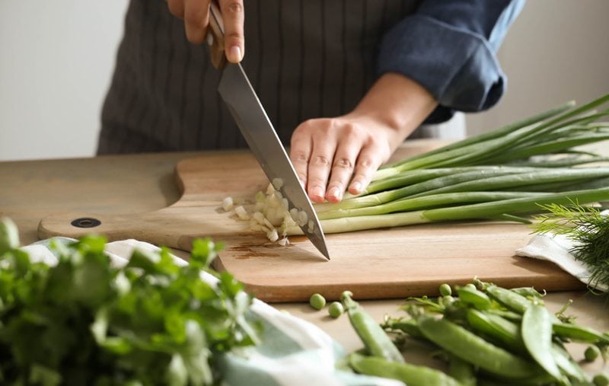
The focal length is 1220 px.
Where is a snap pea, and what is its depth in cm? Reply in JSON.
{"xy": [475, 348], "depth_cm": 66.3}
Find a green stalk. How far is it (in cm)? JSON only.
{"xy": [427, 203], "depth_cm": 86.5}
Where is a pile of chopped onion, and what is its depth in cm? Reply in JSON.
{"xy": [269, 213], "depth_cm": 84.2}
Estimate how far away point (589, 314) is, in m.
0.75
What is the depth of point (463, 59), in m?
0.98
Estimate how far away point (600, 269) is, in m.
0.76
